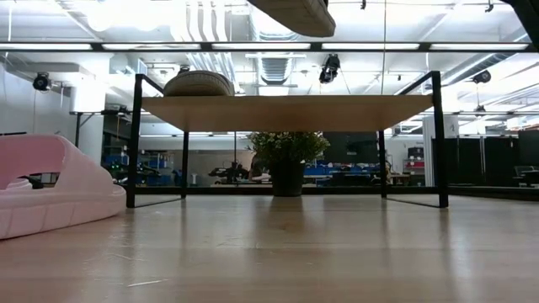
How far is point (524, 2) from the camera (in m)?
0.411
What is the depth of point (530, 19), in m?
0.411
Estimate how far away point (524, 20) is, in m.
0.424
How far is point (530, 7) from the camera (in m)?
0.403
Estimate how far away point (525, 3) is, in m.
0.410
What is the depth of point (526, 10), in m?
0.412
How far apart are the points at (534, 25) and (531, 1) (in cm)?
3.5
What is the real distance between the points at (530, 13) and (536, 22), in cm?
1.6
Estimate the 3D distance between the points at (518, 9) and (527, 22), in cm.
2.6
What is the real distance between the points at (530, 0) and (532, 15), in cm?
2.2
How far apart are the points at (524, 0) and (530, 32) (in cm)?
4.9
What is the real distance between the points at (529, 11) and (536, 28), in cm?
2.7
